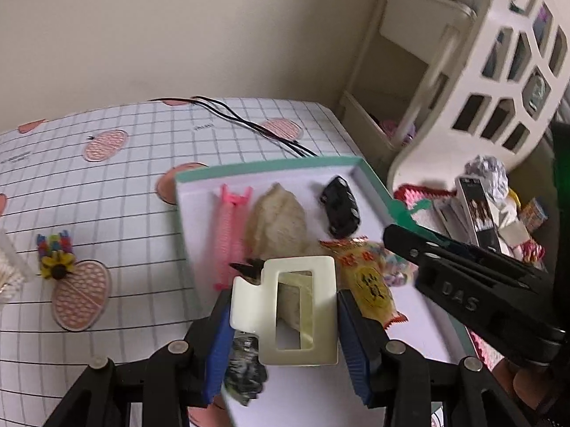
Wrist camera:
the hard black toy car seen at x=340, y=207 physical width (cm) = 3.7
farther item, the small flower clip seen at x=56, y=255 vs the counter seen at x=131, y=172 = counter
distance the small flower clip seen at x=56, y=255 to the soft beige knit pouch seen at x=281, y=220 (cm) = 19.4
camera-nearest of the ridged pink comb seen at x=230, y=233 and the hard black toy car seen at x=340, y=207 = ridged pink comb
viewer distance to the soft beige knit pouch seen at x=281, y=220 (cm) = 19.7
